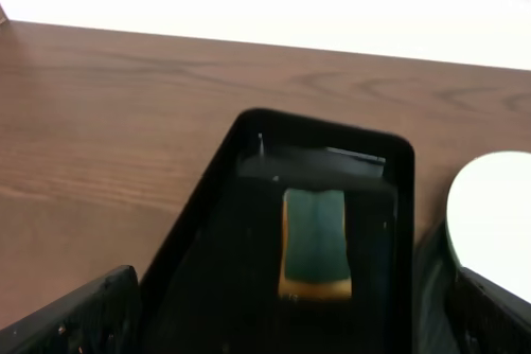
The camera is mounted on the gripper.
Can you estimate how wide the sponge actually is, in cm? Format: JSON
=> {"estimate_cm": 4.9}
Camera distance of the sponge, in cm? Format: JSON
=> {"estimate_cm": 27.5}
